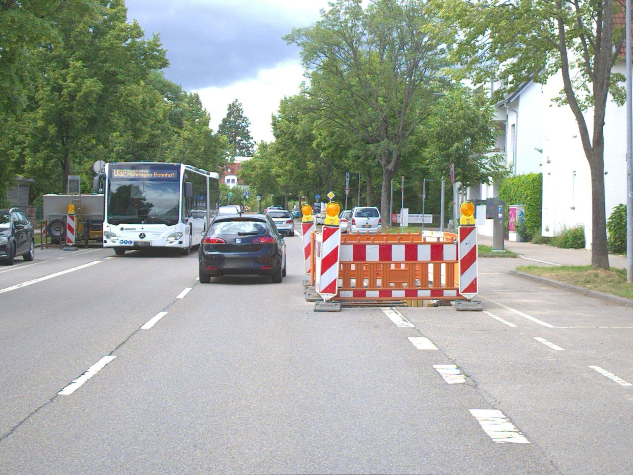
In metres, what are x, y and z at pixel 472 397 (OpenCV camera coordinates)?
(1.29, 1.31, 11.18)

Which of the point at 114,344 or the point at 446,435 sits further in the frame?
the point at 114,344

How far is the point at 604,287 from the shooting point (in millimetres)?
24944

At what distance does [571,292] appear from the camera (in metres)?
25.8

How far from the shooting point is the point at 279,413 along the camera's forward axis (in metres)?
10.4

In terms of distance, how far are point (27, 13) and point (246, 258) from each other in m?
18.5

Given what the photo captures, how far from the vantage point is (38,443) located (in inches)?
351

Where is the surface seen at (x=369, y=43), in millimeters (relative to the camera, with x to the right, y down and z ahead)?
(3100, -11248, 79083)

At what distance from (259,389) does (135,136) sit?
5158cm

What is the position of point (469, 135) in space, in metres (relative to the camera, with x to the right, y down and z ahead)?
(5.66, -3.76, 50.01)

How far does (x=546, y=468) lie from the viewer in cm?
822

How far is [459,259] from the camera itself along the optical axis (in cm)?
2093

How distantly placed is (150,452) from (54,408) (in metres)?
2.06

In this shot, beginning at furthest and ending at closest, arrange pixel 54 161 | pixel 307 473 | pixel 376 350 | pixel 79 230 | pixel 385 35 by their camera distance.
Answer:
pixel 385 35 > pixel 54 161 > pixel 79 230 > pixel 376 350 > pixel 307 473

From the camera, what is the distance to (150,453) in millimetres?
8655

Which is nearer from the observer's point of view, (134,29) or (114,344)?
(114,344)

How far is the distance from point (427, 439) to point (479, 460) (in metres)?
0.80

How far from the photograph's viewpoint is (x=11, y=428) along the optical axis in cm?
961

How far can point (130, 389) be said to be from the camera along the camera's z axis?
1176cm

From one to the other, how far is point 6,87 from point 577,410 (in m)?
35.6

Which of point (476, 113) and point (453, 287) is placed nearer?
point (453, 287)

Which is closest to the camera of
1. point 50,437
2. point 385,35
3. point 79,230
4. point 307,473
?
point 307,473

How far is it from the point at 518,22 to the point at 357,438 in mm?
18524
